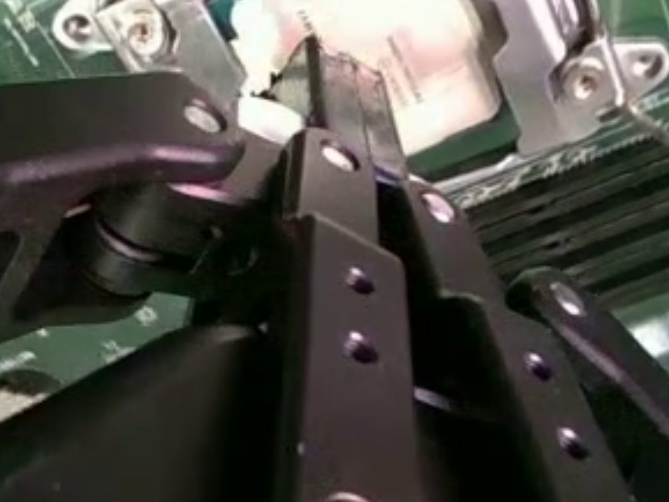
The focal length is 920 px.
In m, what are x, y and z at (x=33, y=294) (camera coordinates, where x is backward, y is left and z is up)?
(-0.102, 0.034, -0.005)

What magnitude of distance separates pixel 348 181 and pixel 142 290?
1.14 inches

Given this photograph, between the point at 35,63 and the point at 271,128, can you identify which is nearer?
the point at 271,128

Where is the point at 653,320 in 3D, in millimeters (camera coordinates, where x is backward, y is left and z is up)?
(-216, -72, -15)

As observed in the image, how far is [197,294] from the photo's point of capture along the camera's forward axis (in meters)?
0.114

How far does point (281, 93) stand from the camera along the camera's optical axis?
156 millimetres

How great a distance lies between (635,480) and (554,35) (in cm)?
8.0

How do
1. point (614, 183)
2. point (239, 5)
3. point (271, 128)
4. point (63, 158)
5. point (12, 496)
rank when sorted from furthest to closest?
point (614, 183) > point (239, 5) > point (271, 128) > point (63, 158) > point (12, 496)

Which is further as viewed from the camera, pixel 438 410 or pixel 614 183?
pixel 614 183

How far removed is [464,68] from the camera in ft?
0.555

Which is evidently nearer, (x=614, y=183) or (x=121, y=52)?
(x=121, y=52)

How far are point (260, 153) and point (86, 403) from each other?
0.057 m

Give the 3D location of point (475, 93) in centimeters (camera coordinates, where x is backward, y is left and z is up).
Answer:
(-17.3, -2.6, 3.0)

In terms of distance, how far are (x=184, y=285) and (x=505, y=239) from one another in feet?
0.340

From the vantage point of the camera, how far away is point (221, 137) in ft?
0.358

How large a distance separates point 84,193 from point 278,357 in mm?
31

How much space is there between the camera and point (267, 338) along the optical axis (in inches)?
3.50

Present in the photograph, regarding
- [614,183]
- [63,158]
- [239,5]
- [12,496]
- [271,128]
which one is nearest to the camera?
[12,496]

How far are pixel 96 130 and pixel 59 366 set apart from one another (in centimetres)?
13.7

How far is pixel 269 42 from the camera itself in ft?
0.540

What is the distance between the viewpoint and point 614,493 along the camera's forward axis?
8.4 centimetres

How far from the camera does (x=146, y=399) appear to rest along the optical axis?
0.075 meters

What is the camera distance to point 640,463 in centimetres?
10.9
